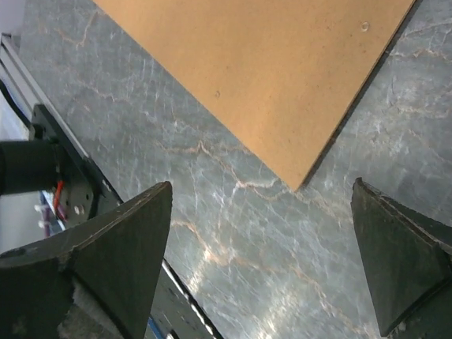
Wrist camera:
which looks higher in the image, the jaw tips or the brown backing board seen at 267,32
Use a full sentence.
The brown backing board seen at 267,32 is higher in the image.
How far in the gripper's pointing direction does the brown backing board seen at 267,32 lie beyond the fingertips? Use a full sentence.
The remaining forward travel before the fingers are even with the brown backing board seen at 267,32 is 0.109 metres.
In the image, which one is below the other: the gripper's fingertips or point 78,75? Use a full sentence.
In the image, the gripper's fingertips are below point 78,75.
